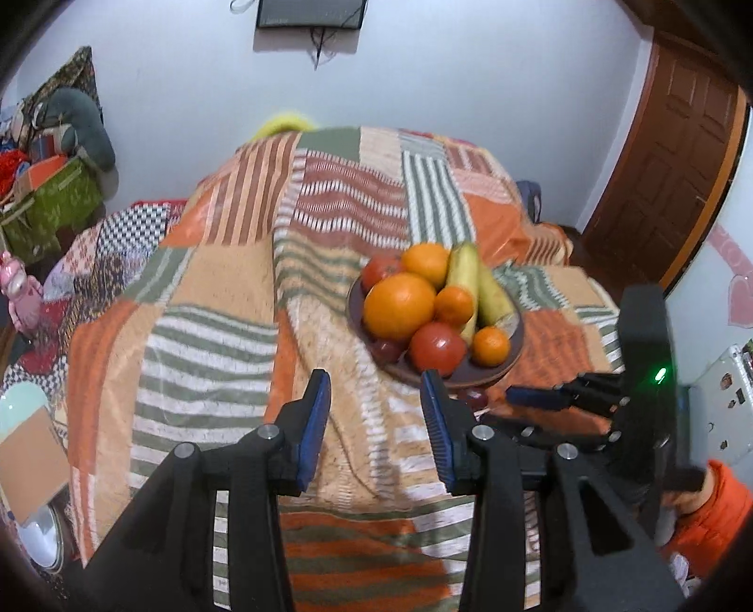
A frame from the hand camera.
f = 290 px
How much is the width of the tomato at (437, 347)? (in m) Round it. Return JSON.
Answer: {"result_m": 0.04}
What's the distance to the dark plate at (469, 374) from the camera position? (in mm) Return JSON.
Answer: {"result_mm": 241}
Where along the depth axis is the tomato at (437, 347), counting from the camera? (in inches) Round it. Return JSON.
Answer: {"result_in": 9}
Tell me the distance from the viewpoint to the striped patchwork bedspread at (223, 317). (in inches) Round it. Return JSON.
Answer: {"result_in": 10}
